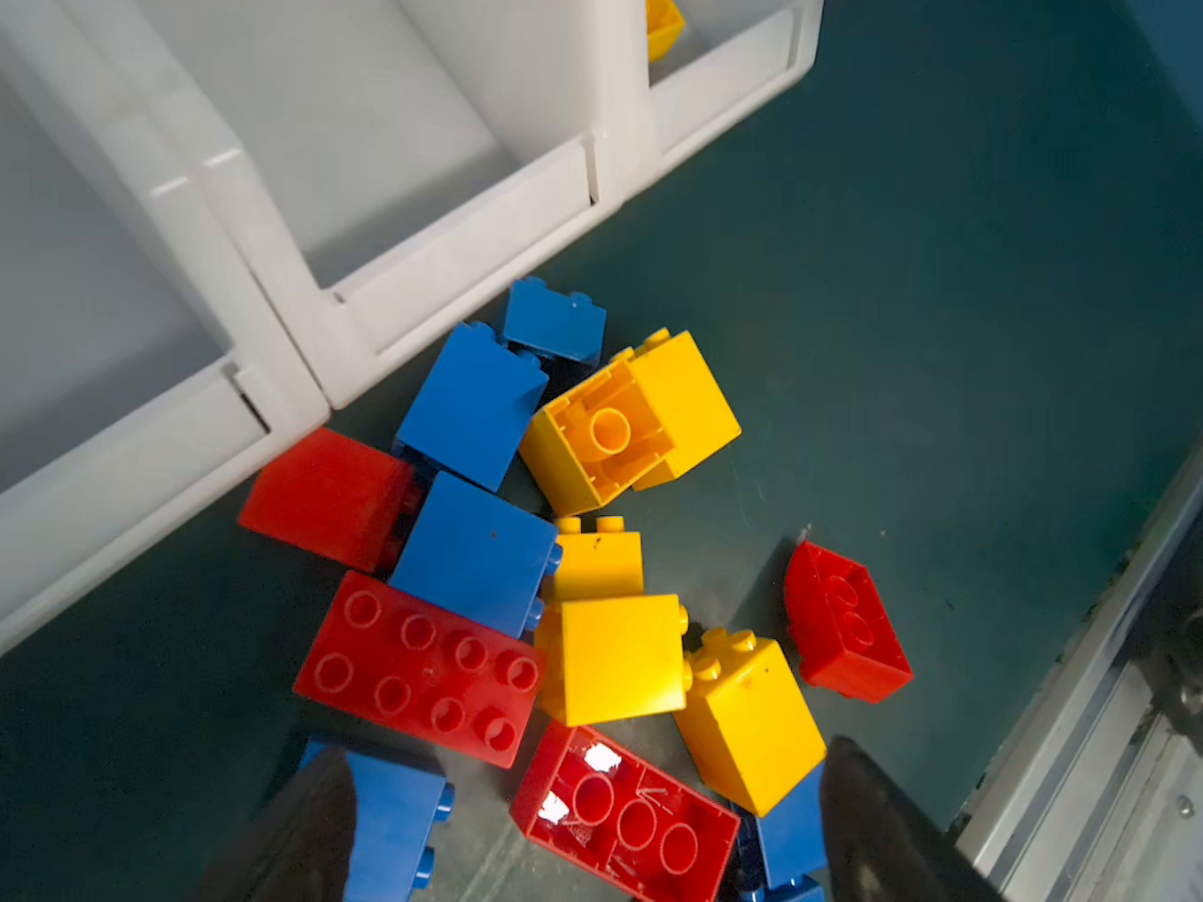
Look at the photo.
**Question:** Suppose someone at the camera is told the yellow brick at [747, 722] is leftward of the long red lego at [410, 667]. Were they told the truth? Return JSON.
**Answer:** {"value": "no"}

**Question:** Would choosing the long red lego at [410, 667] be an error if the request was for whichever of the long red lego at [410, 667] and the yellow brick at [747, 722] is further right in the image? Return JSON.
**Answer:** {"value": "yes"}

